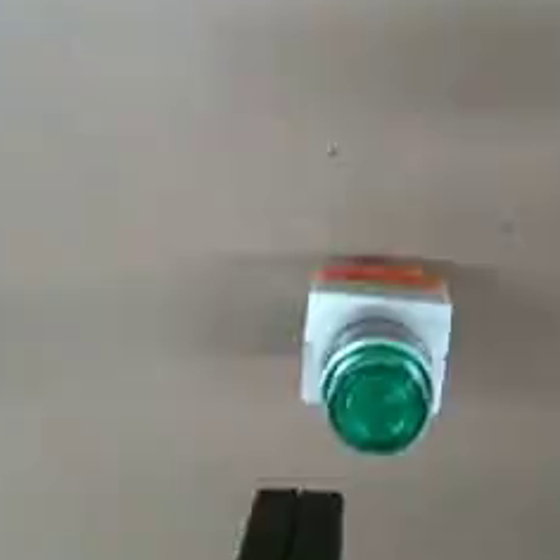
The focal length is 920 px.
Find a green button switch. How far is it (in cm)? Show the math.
Pixel: (376, 387)
Edges: (377, 340), (377, 452)
Size in pixels = 452 - 340 = 112 px
Real size ~ 2.6 cm
Depth = focal length * real size / size in pixels = 920 * 2.6 / 112 = 21.4 cm
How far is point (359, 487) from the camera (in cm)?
29.4
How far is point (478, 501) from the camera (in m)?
0.296
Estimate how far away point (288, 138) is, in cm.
26.7
